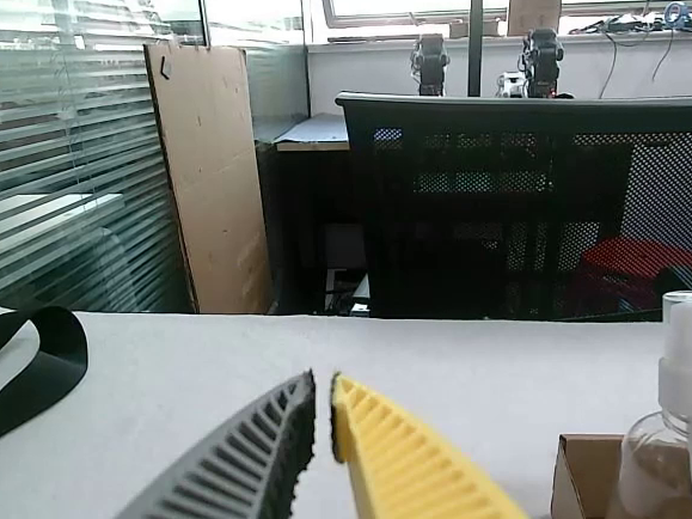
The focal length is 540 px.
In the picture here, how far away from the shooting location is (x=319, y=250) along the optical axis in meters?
1.60

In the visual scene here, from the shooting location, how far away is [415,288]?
69.9cm

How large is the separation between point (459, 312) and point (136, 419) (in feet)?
1.49

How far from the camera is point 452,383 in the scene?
1.260ft

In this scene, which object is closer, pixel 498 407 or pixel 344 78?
pixel 498 407

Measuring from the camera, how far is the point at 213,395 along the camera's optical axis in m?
0.38

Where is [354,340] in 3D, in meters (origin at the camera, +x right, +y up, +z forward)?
(0.007, -0.065, 0.431)

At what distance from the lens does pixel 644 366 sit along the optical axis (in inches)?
15.80

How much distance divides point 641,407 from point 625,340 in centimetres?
7.7

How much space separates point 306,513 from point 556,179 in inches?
18.62

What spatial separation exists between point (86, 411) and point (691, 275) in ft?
2.15

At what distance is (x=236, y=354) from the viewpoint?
16.47 inches

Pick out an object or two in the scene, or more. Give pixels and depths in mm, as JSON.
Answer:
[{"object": "capped bottle", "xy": [690, 462], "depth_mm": 174}, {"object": "black strap", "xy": [34, 366], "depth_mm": 411}]

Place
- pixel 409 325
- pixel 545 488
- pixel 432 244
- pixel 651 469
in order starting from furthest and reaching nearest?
pixel 432 244 → pixel 409 325 → pixel 545 488 → pixel 651 469

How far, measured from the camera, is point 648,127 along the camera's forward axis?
57.5 centimetres

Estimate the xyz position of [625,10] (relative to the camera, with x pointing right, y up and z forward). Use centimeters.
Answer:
(87.3, 77.8, 169.8)

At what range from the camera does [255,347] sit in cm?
42.6
